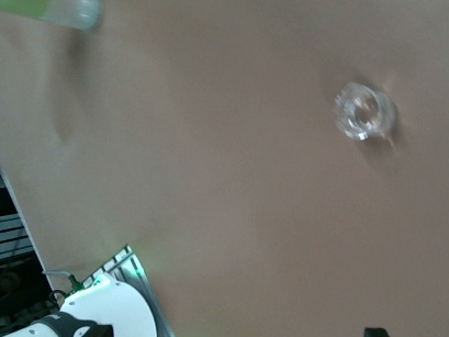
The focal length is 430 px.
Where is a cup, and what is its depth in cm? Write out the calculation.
Location: (363, 112)
Edge pixels: (334, 104), (394, 124)
Size in pixels = sqrt((394 - 334)^2 + (124 - 104)^2) = 63 px
True size ≈ 7.2 cm
Distance = focal length * true size / size in pixels = 430 * 7.2 / 63 = 49.1 cm
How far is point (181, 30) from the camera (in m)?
0.59
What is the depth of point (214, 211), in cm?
59.3
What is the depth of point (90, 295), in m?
0.70
